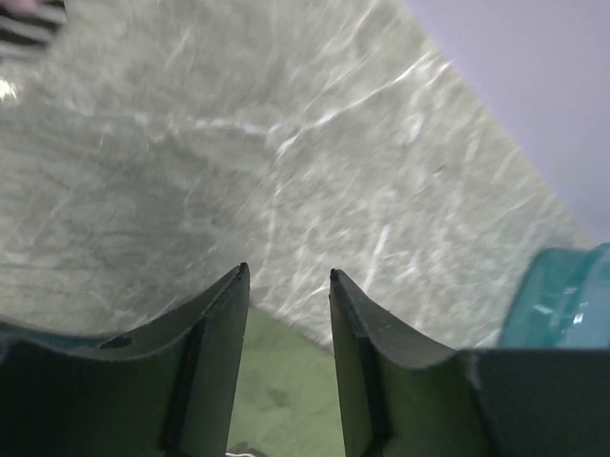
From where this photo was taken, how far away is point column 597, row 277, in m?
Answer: About 0.501 metres.
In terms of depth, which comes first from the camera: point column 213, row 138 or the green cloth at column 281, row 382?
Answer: Point column 213, row 138.
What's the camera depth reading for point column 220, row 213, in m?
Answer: About 0.260 metres.
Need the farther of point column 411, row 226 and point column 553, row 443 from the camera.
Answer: Point column 411, row 226.
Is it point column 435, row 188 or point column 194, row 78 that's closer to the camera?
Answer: Point column 194, row 78.
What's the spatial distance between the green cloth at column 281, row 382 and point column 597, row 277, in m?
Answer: About 0.458 metres.
